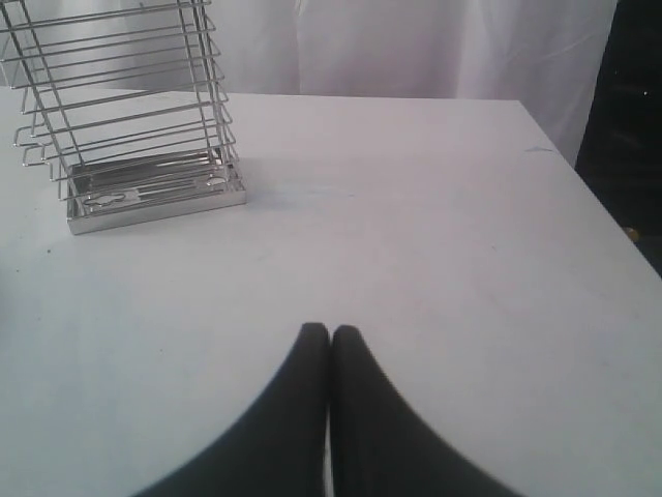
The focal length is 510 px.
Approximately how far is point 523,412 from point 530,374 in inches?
1.19

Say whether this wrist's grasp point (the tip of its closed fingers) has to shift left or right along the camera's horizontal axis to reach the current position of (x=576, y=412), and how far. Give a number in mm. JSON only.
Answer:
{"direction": "right", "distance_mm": 145}

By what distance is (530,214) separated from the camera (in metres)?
0.474

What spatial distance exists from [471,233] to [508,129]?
242 mm

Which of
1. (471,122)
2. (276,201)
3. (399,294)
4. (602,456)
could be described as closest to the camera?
(602,456)

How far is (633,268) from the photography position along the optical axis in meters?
0.410

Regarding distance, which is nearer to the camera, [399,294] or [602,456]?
[602,456]

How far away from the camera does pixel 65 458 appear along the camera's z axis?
278 millimetres

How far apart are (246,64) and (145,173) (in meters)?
0.304

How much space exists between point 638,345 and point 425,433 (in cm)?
33.4

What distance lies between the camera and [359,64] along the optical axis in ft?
2.429

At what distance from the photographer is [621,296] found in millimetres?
383

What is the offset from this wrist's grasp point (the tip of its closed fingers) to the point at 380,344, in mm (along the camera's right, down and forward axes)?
(35, 48, 224)

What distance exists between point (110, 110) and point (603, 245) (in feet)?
1.934

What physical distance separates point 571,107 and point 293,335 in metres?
0.586

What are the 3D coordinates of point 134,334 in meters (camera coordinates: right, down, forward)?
(-0.133, 0.074, 0.350)

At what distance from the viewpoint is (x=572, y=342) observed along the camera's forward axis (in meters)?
0.346

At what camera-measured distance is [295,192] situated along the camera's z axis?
0.505m

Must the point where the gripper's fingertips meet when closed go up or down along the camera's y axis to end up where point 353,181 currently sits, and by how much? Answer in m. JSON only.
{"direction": "up", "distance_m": 0.077}

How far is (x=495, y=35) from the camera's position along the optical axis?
686 mm

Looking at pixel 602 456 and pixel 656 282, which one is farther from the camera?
pixel 656 282

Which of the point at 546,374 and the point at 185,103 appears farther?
the point at 185,103

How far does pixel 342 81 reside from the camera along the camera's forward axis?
75.6 centimetres

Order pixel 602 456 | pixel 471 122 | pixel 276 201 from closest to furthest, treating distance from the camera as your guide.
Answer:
pixel 602 456
pixel 276 201
pixel 471 122

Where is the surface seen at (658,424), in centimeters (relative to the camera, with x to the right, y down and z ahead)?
(18.9, 11.4, 29.6)

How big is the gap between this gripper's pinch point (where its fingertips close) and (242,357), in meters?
0.228

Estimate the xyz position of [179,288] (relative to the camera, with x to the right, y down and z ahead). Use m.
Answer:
(-0.114, 0.048, 0.388)
